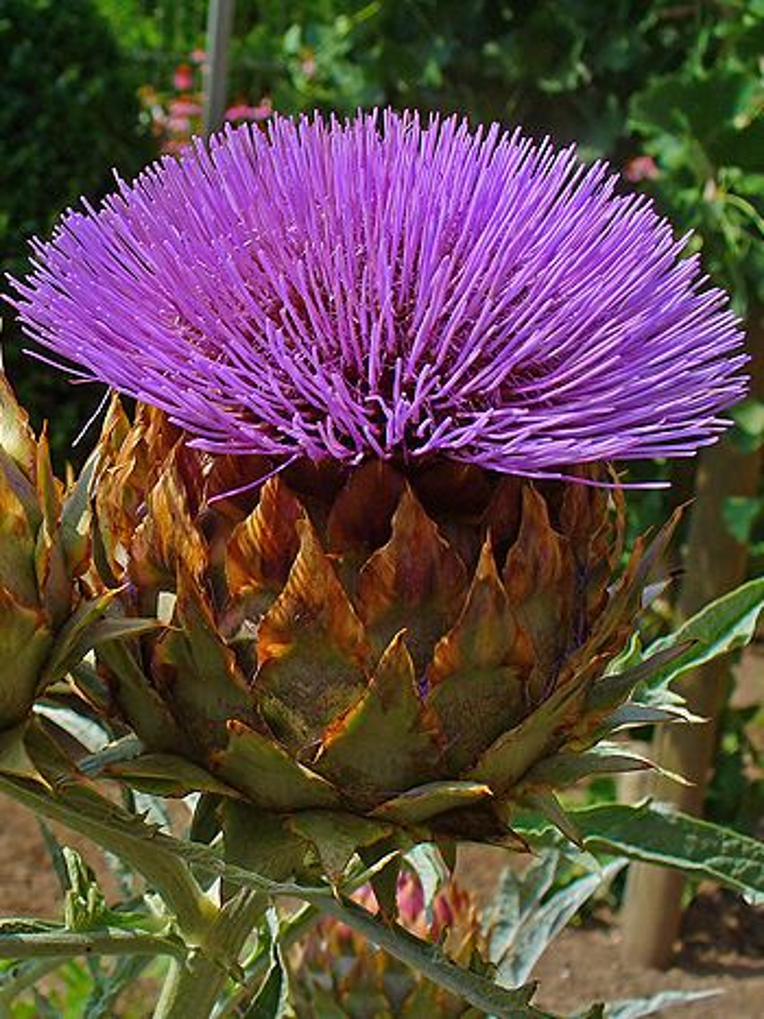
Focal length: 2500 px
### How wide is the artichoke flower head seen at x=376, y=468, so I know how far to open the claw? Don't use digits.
fourteen centimetres

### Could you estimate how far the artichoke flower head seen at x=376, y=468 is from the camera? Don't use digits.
forty-five centimetres

